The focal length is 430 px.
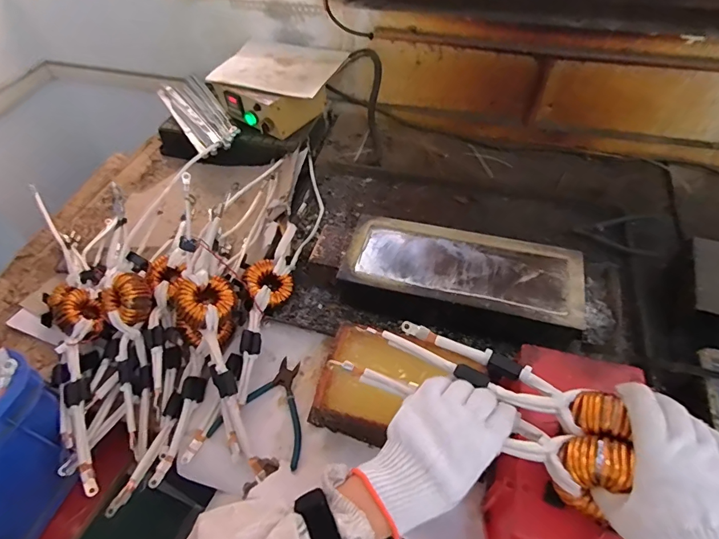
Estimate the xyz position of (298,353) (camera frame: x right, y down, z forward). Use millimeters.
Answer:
(-91, 126, 641)

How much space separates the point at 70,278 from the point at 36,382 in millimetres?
269

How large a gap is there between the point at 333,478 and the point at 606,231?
0.657m

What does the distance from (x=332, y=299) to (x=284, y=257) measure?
0.339 ft

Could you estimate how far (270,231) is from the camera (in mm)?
773

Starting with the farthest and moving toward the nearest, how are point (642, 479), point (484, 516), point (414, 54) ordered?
point (414, 54)
point (484, 516)
point (642, 479)

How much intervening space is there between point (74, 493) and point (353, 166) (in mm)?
723

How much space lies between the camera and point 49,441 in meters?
0.550

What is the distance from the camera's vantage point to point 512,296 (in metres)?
0.586

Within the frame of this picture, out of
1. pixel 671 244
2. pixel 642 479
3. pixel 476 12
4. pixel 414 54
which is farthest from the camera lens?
pixel 414 54

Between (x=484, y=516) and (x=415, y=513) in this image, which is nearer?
(x=415, y=513)

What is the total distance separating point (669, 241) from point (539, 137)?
1.173 feet

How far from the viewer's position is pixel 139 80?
129.0cm

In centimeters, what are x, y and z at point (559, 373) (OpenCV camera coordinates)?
(22.5, 11.7, 48.3)

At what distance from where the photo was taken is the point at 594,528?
38.1 cm

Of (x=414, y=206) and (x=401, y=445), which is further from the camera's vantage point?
(x=414, y=206)

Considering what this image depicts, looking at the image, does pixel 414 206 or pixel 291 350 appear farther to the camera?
pixel 414 206

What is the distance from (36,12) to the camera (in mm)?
1100

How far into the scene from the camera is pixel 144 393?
609 millimetres

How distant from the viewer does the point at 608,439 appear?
355 mm

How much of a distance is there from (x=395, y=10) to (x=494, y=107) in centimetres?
29.4

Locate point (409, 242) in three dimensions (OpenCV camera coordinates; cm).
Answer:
(7.8, -4.3, 67.1)

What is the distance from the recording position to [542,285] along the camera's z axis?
608 millimetres
